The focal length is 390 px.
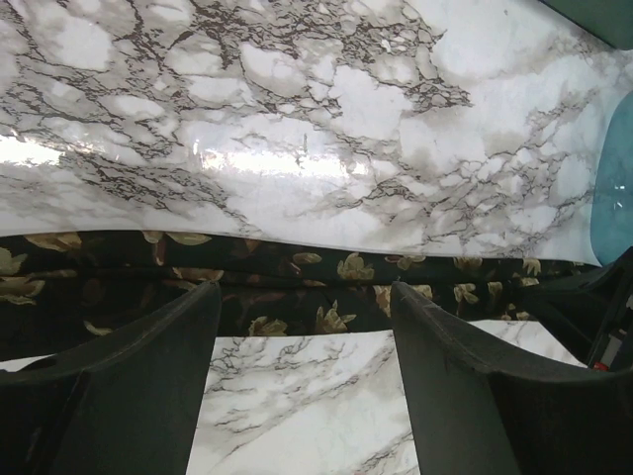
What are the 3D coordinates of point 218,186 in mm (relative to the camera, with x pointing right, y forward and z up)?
(-54, 205, 30)

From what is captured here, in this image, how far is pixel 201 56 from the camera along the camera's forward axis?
0.628 ft

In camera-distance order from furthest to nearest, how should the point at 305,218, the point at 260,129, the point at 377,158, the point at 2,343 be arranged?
the point at 377,158, the point at 305,218, the point at 260,129, the point at 2,343

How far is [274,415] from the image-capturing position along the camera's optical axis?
24.3cm

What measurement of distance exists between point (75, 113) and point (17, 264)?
0.070 meters

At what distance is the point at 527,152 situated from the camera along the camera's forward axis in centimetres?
34.3

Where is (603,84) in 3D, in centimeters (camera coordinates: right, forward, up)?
(29.4, 39.6, 16.3)

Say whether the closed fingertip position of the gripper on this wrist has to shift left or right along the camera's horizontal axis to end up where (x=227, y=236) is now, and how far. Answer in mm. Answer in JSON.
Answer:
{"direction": "left", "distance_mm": 43}

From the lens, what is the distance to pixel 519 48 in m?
0.318

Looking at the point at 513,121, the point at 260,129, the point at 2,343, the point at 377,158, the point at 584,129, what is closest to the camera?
the point at 2,343

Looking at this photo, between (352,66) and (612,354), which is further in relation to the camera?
(612,354)

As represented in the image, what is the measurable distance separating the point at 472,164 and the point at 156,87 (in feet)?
0.770

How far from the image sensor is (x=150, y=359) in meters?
0.091

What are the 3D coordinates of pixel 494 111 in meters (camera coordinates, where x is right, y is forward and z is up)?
(0.142, 0.311, 0.106)

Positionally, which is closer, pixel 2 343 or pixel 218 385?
pixel 2 343

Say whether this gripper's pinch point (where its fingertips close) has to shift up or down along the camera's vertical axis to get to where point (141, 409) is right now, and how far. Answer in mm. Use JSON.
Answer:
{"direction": "down", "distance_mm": 19}

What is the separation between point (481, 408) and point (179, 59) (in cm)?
19.3

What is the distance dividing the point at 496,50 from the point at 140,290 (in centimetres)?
30.9

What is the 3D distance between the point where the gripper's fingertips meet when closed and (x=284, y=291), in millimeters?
86

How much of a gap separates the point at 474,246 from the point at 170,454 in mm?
283

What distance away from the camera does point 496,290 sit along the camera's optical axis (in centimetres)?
33.2

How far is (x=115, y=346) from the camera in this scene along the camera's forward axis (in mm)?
85

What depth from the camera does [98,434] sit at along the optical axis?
7.0cm

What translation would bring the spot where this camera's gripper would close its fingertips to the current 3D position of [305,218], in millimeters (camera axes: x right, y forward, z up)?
(-2, 86, 33)

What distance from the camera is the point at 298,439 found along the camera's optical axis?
25.6 cm

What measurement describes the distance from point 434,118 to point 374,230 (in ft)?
0.310
